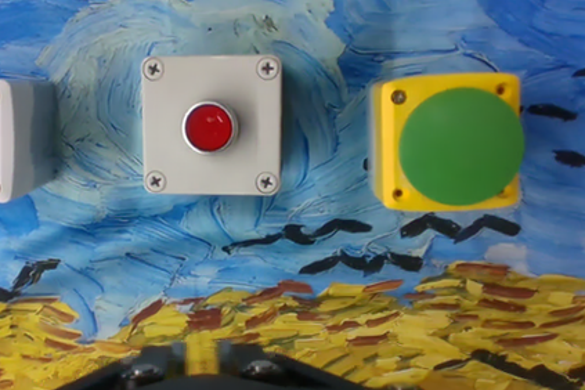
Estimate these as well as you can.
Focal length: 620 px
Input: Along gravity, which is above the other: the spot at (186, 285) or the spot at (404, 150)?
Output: The spot at (404, 150).
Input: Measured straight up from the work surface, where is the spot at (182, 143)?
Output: Roughly 0.082 m.
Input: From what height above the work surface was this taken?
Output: Roughly 0.402 m.
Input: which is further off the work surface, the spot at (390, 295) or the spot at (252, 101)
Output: The spot at (252, 101).
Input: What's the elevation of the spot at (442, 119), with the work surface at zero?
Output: Roughly 0.081 m.
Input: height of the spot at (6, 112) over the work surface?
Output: Roughly 0.069 m.
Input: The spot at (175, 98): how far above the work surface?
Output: Roughly 0.082 m.
